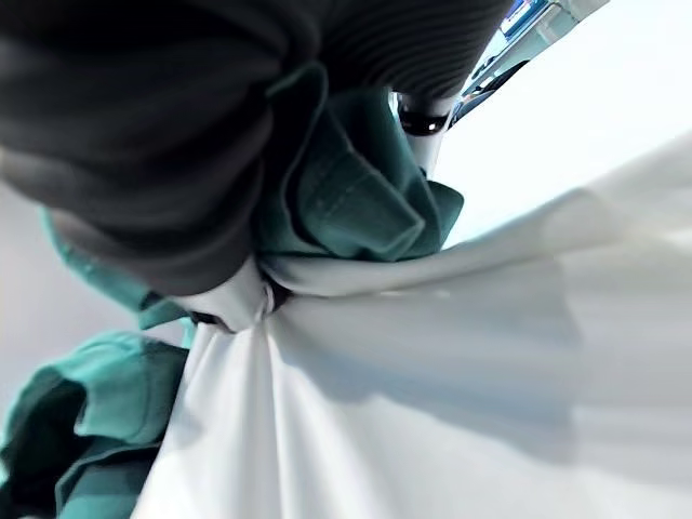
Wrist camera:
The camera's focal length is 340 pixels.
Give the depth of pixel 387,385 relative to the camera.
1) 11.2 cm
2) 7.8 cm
1
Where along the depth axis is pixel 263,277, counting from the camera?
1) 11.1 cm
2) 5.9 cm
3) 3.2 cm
1
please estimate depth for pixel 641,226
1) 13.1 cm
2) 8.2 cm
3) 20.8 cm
1
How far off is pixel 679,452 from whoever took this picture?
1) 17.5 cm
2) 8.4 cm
2
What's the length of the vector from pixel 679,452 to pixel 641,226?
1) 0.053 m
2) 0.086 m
2
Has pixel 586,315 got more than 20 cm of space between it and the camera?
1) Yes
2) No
2
